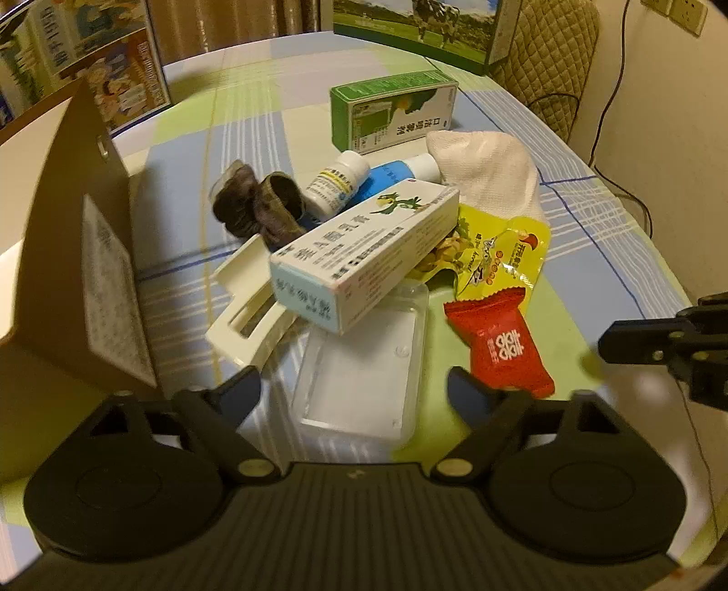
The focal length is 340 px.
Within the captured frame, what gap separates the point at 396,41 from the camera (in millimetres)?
416

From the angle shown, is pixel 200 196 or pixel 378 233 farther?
pixel 200 196

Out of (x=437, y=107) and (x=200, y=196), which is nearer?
(x=200, y=196)

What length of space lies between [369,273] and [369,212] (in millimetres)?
47

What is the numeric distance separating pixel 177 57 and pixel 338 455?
5.099 feet

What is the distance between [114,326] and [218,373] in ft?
0.21

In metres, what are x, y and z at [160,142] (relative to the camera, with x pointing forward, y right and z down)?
(0.289, -0.204, -0.153)

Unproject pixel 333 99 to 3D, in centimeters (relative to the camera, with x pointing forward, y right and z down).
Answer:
(23.8, -1.7, -14.9)

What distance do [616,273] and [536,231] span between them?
0.10 m

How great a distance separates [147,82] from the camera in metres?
0.28

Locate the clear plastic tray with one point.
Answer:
(364, 364)

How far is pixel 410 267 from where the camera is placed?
171 millimetres

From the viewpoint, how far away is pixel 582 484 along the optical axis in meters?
0.05

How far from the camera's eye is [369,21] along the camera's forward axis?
0.41 meters

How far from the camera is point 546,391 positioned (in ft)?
0.50

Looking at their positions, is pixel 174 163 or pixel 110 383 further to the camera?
pixel 174 163

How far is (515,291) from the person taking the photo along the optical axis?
0.551 ft

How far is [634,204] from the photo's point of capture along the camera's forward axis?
1.925 ft
